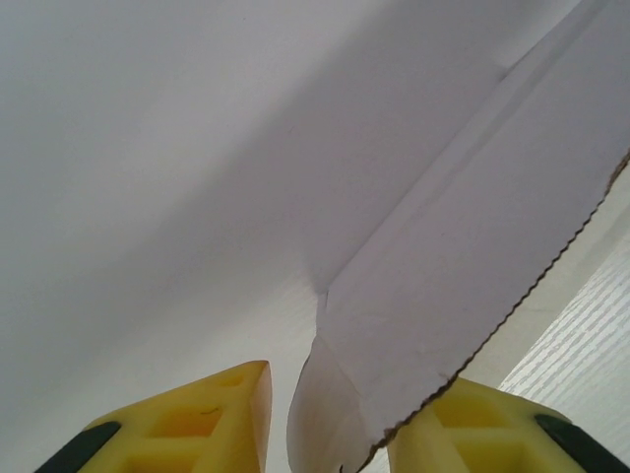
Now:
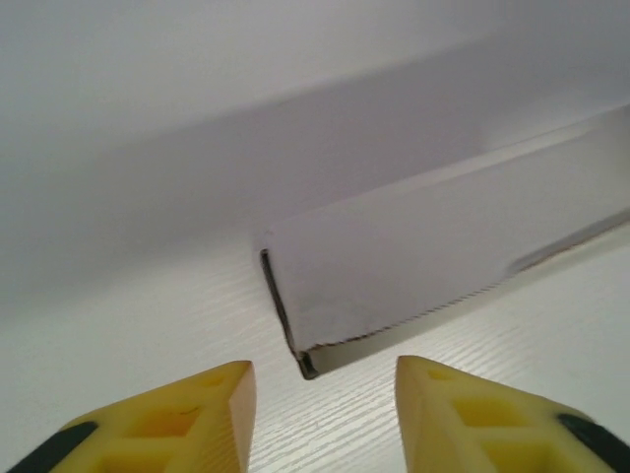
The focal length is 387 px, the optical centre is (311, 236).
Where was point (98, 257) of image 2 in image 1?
[181, 335]
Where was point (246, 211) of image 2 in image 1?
[295, 247]
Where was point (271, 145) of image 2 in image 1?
[296, 174]
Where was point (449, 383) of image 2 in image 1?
on the gripper
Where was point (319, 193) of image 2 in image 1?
[360, 203]
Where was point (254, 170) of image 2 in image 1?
[289, 205]
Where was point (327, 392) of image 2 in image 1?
hidden
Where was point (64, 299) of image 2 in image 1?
[166, 381]
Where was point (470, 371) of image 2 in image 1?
[595, 333]
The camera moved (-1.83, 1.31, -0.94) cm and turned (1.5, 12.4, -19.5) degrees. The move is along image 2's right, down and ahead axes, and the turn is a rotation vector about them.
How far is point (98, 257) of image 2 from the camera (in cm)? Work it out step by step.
Same point in image 1: (181, 335)
Lens distortion: small
With the camera's turn undone = (181, 335) rotated by (-1.5, -12.4, 19.5) degrees = (47, 287)
Disparity in x = 47 − 98 = -51 px
Pixels from centre = 47 − 311 = -264 px
Depth = (focal length × move right − pixels from centre × move ahead) / disparity = (387 × (-1.83) − (-264) × (-0.94)) / (-51) = (-708.21 − 248.16) / (-51) = -956.37 / (-51) = 18.8 cm
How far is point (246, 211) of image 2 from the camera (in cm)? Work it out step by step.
Same point in image 1: (295, 247)
Lens distortion: small
With the camera's turn undone = (295, 247) rotated by (-1.5, -12.4, 19.5) degrees = (206, 237)
Disparity in x = 206 − 246 = -40 px
Pixels from centre = 206 − 311 = -105 px
Depth = (focal length × move right − pixels from centre × move ahead) / disparity = (387 × (-1.83) − (-105) × (-0.94)) / (-40) = (-708.21 − 98.7) / (-40) = -806.91 / (-40) = 20.2 cm
